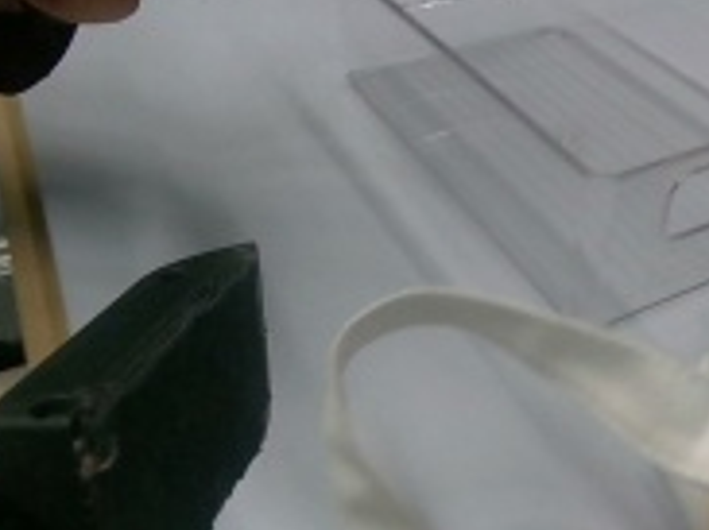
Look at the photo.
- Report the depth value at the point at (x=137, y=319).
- around 0.082 m
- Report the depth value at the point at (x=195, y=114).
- around 0.494 m
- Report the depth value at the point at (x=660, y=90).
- around 0.474 m
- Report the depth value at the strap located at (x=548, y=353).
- around 0.195 m
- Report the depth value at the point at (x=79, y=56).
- around 0.560 m
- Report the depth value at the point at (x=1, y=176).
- around 0.473 m
